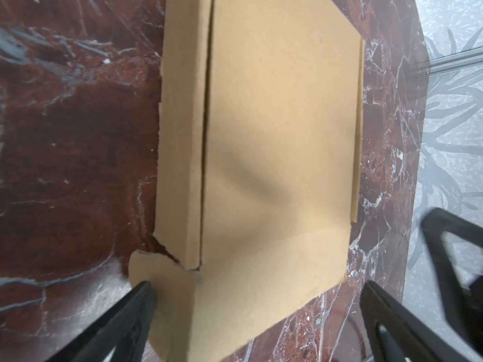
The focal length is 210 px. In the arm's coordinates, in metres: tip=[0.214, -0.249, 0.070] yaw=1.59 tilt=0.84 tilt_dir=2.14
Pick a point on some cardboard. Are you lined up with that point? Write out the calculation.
Cardboard: at (261, 114)
Where the gripper would land, going straight down: (239, 285)
Offset right in the image ~ 0.014 m
Offset up in the image ~ 0.078 m
Image right, in the arm's axes = (cos(yaw), sin(yaw)) = (cos(1.59), sin(1.59)) = (-0.019, 1.000)
Image up, in the arm's axes = (-sin(yaw), cos(yaw)) = (-1.000, -0.019)
Move = offset right * image right + offset up * image up = 0.014 * (-0.019, 1.000) + 0.078 * (-1.000, -0.019) = (-0.078, 0.013) m
Target = tip + move = (0.214, -0.249) + (-0.078, 0.013) = (0.136, -0.236) m
Distance to move = sqrt((-0.078)**2 + 0.013**2) = 0.079 m
Lined up (within 0.02 m)? 0.079 >= 0.02, so no
